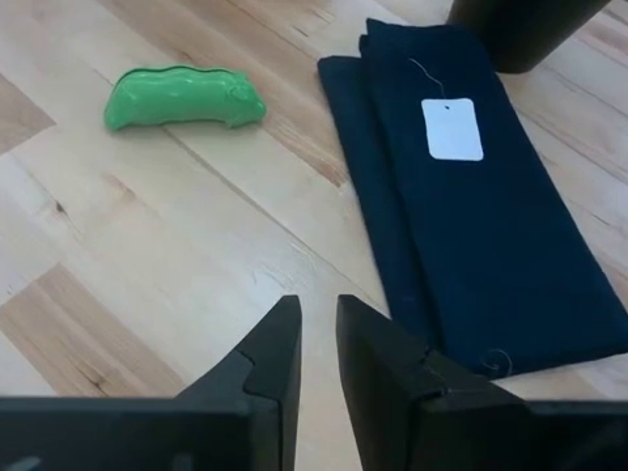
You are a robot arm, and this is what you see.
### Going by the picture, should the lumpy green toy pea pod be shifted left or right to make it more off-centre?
Left

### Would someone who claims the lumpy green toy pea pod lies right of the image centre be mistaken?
Yes

